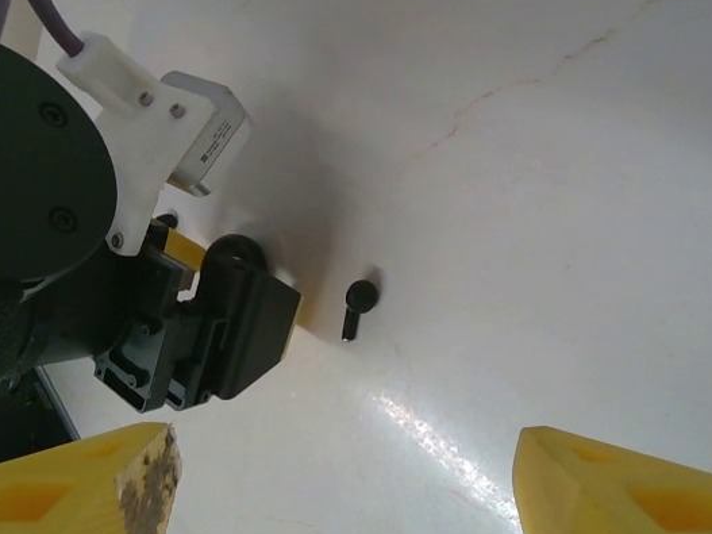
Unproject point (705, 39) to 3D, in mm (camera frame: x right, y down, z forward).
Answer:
(110, -72, 168)

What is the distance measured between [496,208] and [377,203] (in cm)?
6.0

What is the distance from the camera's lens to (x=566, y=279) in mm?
193

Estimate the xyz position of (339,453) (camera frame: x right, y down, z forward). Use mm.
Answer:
(-8, 91, 259)

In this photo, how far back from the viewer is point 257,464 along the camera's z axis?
0.979 ft

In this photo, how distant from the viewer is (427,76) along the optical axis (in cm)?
23.5

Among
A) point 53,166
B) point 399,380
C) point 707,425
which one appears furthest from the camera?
point 399,380

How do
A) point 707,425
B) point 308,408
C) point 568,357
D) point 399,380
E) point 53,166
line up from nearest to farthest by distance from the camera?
point 53,166 → point 707,425 → point 568,357 → point 399,380 → point 308,408

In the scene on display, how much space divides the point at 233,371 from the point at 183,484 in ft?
0.556

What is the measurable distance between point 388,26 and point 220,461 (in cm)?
26.2

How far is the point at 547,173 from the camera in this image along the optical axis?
19.9 cm

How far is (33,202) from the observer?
123mm

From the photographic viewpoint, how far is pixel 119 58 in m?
0.190

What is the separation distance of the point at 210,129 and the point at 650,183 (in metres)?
0.158

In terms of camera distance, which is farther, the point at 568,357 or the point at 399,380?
the point at 399,380

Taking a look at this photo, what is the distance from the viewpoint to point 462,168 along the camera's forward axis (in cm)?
22.2

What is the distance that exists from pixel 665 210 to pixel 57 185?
0.594 ft

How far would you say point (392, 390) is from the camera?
24.1 cm

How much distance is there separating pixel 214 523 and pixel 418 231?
0.225 m

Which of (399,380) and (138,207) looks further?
(399,380)

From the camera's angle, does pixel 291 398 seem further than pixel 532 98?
Yes

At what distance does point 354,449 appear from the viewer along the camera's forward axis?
0.253m

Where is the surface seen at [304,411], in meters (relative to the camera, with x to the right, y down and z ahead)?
(-0.027, 0.075, 0.276)
